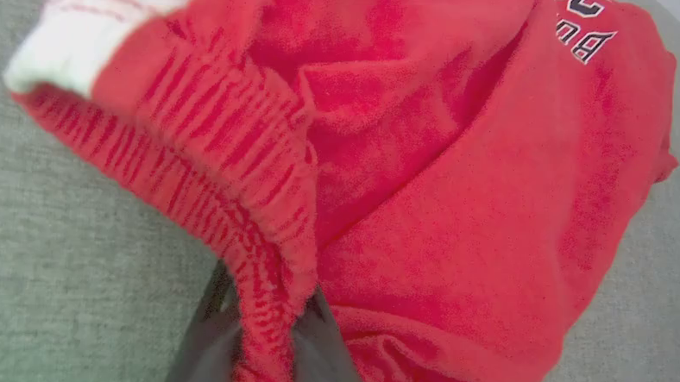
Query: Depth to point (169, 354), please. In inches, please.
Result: 3.4
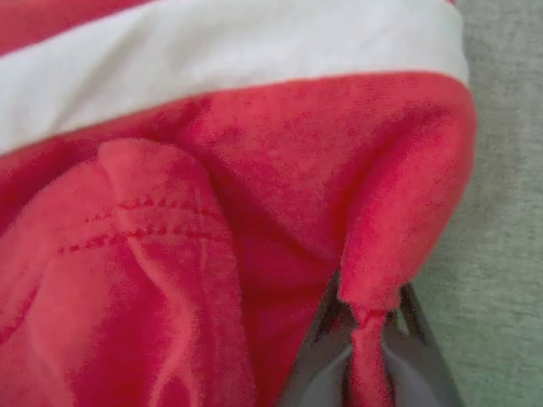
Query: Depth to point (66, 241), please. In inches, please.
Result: 3.2
